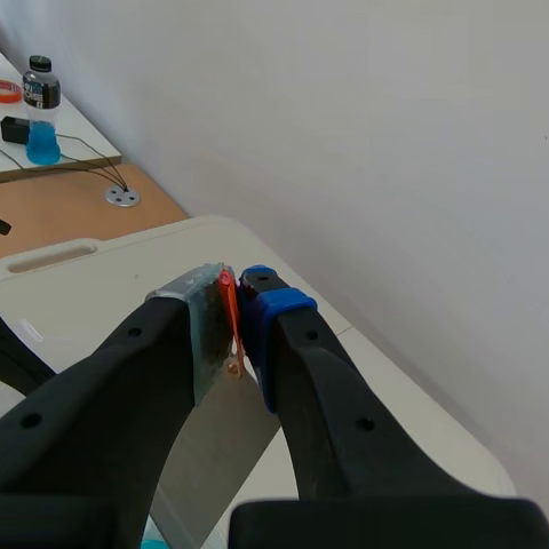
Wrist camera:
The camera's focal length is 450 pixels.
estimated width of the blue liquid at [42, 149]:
6.1 cm.
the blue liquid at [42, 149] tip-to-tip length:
8.9 cm.
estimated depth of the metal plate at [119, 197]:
100.4 cm.
